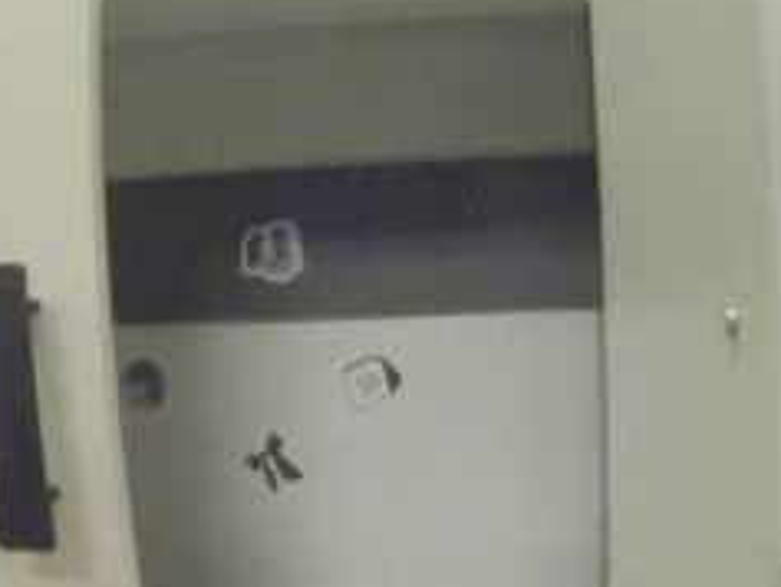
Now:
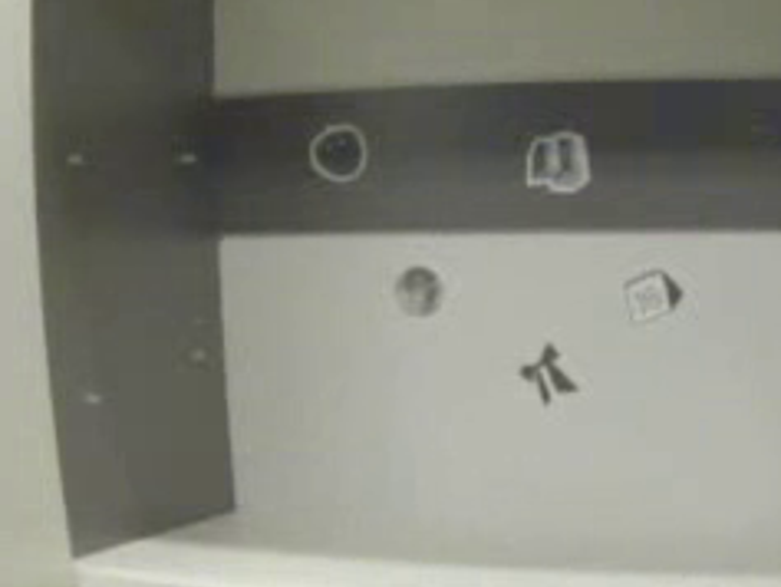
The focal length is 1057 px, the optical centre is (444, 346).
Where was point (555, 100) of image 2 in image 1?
[273, 188]
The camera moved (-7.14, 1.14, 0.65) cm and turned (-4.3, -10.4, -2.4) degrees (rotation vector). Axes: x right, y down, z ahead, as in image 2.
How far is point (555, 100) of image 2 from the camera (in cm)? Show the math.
Same point in image 1: (273, 188)
Lens distortion: too large to triangulate
Depth by eye ~ 82.6 cm
